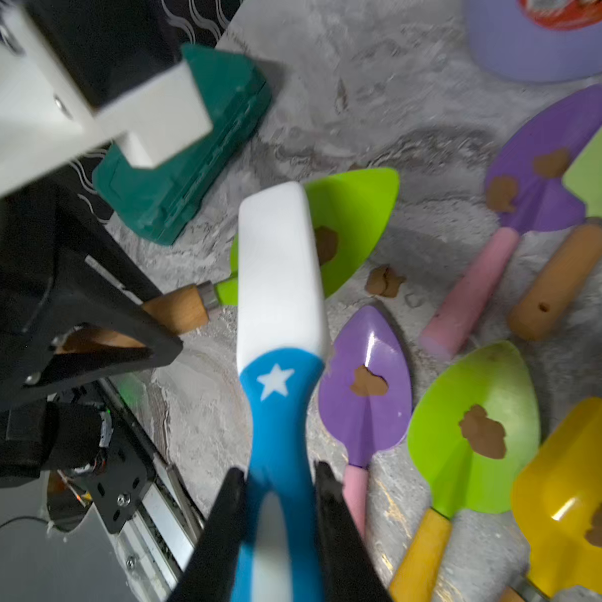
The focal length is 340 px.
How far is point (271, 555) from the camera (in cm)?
6.7
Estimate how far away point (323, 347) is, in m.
0.12
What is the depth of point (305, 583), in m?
0.07
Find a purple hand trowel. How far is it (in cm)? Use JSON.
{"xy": [365, 400], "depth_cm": 26.6}
